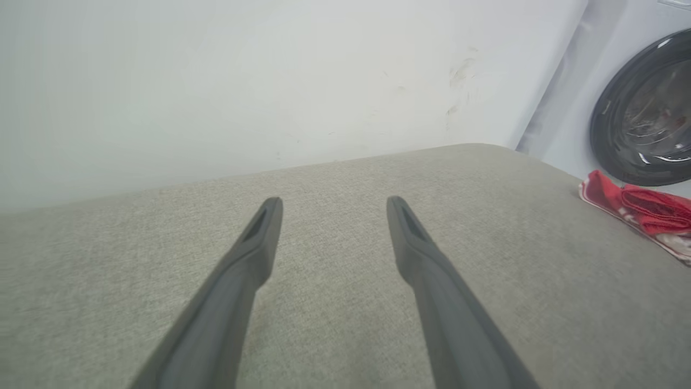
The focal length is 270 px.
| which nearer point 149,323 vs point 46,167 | Point 149,323 |
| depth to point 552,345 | 0.159 metres |
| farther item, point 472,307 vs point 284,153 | Point 284,153 |
